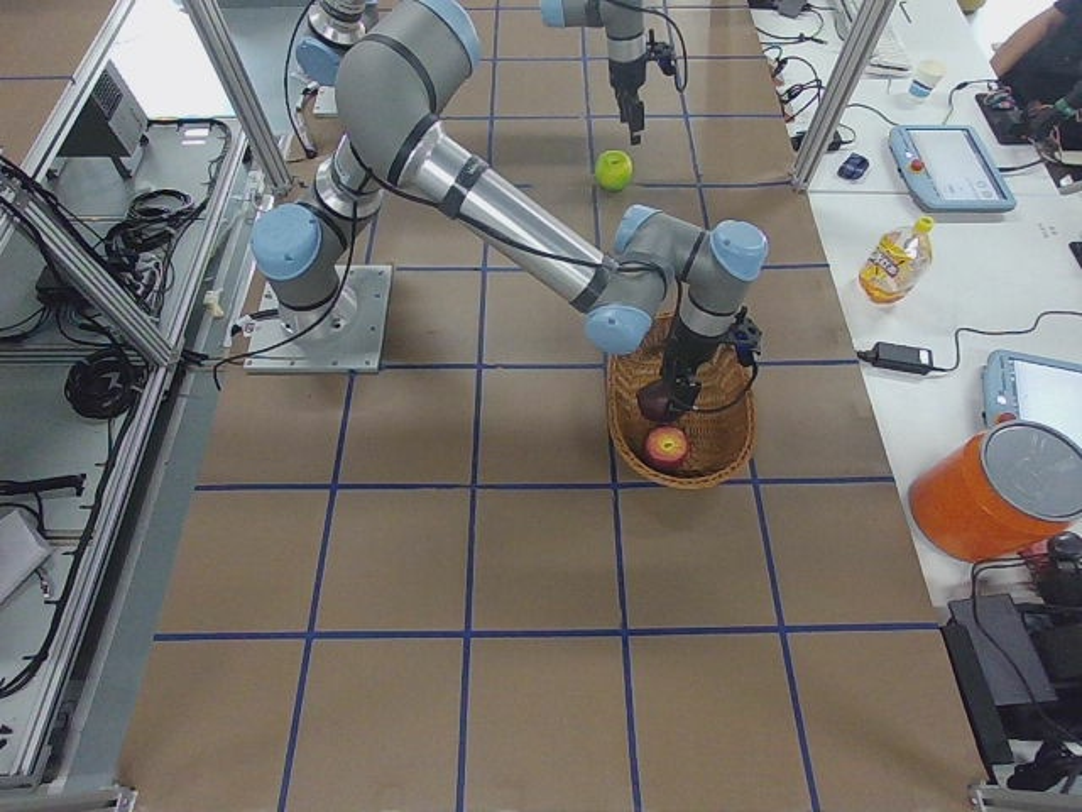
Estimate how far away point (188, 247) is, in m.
2.188
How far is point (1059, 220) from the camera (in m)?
1.454
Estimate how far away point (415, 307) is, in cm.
125.2
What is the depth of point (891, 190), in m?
1.510
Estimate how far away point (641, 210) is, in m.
0.841
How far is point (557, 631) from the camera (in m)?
0.946
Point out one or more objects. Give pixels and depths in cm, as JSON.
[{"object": "aluminium frame left rail", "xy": [81, 259], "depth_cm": 159.9}, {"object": "grey control box", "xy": [112, 122], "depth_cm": 219.7}, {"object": "orange juice bottle", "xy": [901, 256], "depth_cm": 125.8}, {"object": "dark blue pouch", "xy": [856, 166], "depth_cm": 152.0}, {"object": "aluminium frame post", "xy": [852, 75], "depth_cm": 117.1}, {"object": "black power adapter", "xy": [907, 359], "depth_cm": 126.0}]
